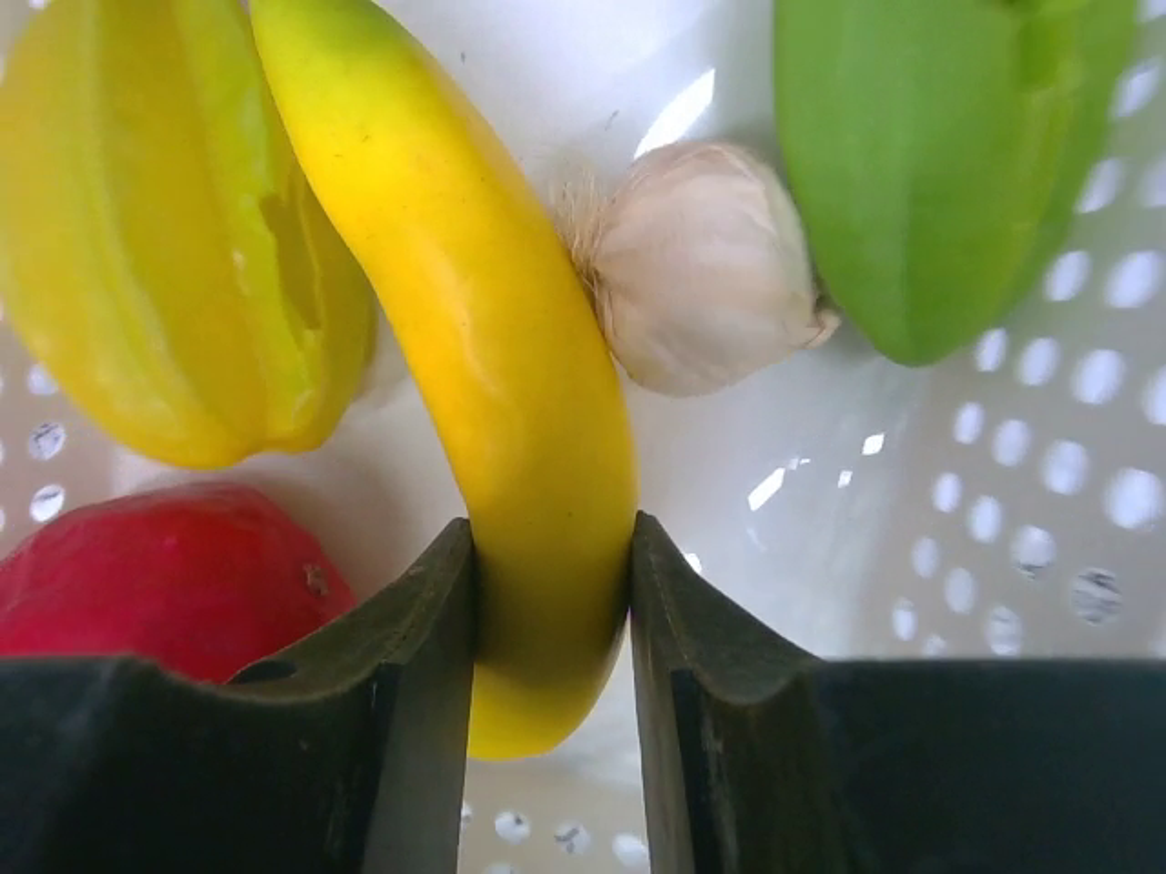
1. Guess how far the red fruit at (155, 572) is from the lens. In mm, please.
121
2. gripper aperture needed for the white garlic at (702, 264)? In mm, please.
38
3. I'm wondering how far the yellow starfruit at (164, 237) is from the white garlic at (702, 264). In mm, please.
90
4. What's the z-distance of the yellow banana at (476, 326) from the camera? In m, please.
0.108
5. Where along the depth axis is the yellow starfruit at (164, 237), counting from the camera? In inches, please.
4.7
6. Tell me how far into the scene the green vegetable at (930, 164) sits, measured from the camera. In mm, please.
111
